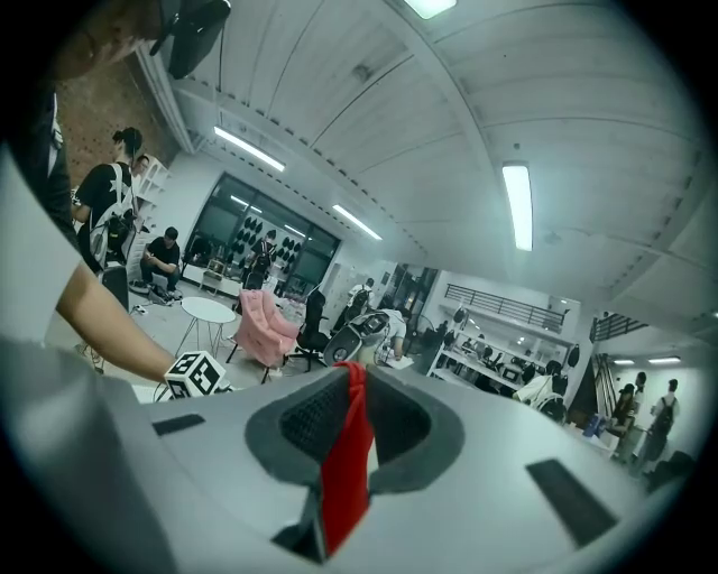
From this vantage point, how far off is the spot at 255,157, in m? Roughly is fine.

2.58 meters

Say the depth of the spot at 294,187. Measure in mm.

3395 millimeters

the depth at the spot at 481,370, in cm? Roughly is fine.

206 centimeters

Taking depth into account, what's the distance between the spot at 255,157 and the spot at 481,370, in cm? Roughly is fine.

550 centimeters

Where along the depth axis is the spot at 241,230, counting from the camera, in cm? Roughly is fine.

351 centimeters

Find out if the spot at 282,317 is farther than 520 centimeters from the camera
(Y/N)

N

